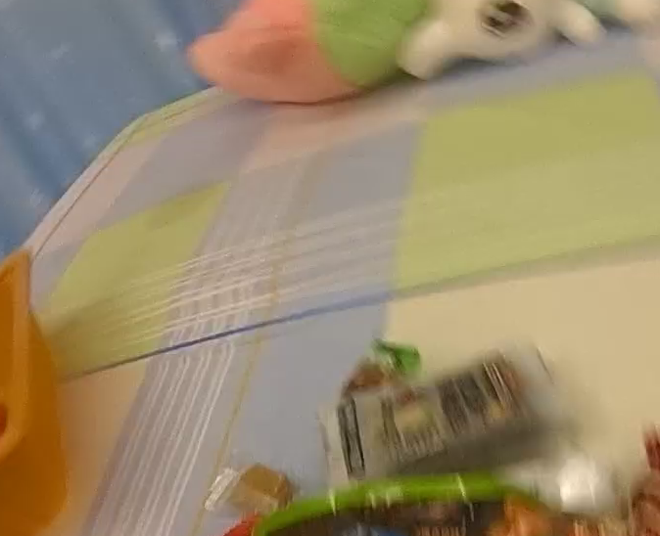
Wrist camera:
Say the depth of the surface at (x=128, y=65). A rough figure will do. -> 34 inches
Judge whether the surface at (x=305, y=394) lies more than 5 inches away from the camera. Return a boolean. -> true
How far away does the surface at (x=213, y=454) sit from the point where this was shot? A rough figure will do. -> 13 inches
Hey, which is nearer the camera, the surface at (x=601, y=454) or the surface at (x=463, y=234)? -> the surface at (x=601, y=454)
Estimate how far from the lens the surface at (x=446, y=109) is. A rough figure will do. -> 19 inches
Please tell me the depth of the surface at (x=59, y=488) as seen from the camera. A rough figure will do. -> 14 inches
What is the Euclidean distance between the surface at (x=128, y=65) and the surface at (x=463, y=234)? A rough figure will do. -> 25 inches
